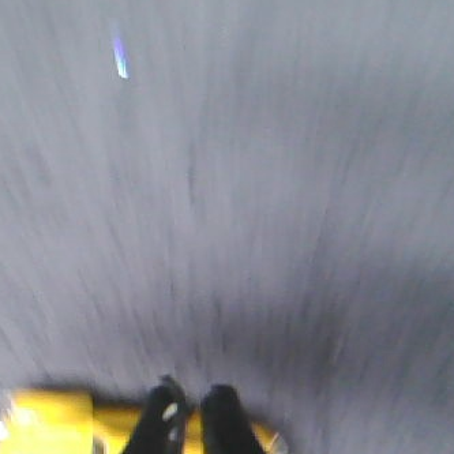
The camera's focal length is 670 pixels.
Question: Test item: indicate whether the yellow beetle is located left or right of the gripper.
Answer: left

Question: Say the depth of the yellow beetle. [centimetres] Number only.
Answer: 24.3

Question: Homework: given the wrist camera view, must the robot's hand move up or down to point directly at the yellow beetle?
Answer: down

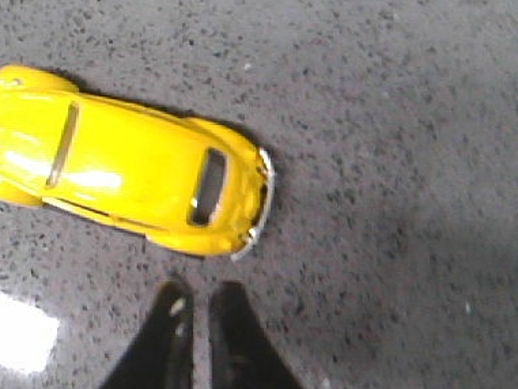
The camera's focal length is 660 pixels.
Question: Say the depth of the yellow beetle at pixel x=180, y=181. [centimetres] Number only.
Answer: 21.3

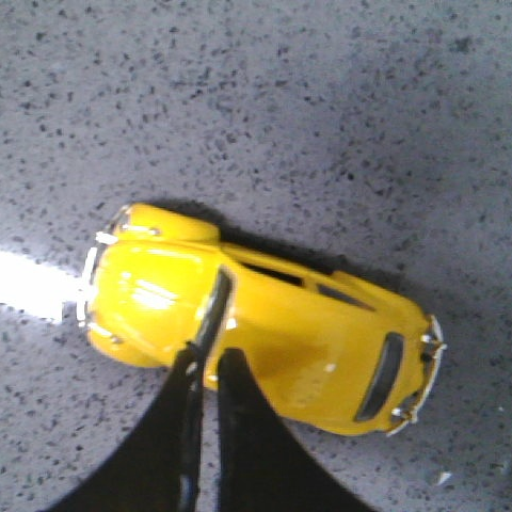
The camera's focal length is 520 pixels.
Question: Say the depth of the yellow beetle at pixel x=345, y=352. [centimetres] Number only.
Answer: 13.7

